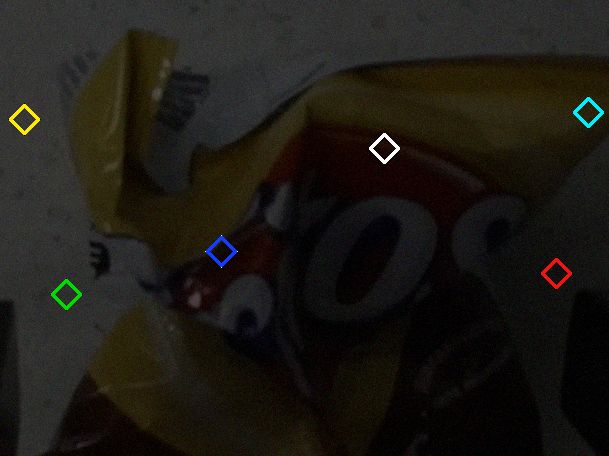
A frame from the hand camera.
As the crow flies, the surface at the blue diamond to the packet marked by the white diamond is 3.0 centimetres.
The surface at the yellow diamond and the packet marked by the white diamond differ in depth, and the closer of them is the packet marked by the white diamond.
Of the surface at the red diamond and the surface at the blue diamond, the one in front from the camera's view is the surface at the blue diamond.
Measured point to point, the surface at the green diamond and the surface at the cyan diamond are 10.8 centimetres apart.
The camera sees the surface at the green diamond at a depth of 21.6 centimetres.
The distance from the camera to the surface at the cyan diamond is 17.4 centimetres.
